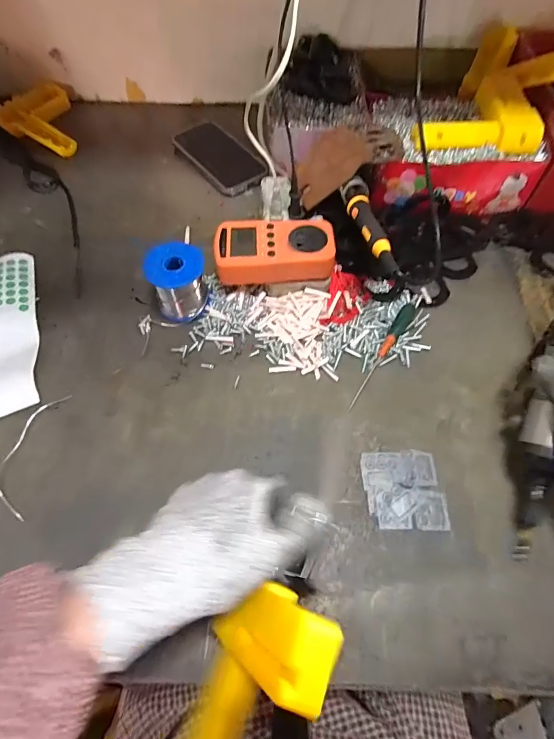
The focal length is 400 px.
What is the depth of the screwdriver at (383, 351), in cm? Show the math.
Edge pixels: (414, 302), (348, 412)
True size across the line of sight ≈ 13.4 cm
Size in the image = √((414 - 348)² + (412 - 302)²) = 128 px
Depth = focal length · true size / size in the image = 400 · 13.4 / 128 = 41.9 cm
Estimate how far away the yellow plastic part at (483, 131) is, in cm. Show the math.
Edge pixels: (423, 126), (543, 126)
True size across the line of sight ≈ 14.9 cm
Size in the image = 543 - 423 = 120 px
Depth = focal length · true size / size in the image = 400 · 14.9 / 120 = 49.7 cm
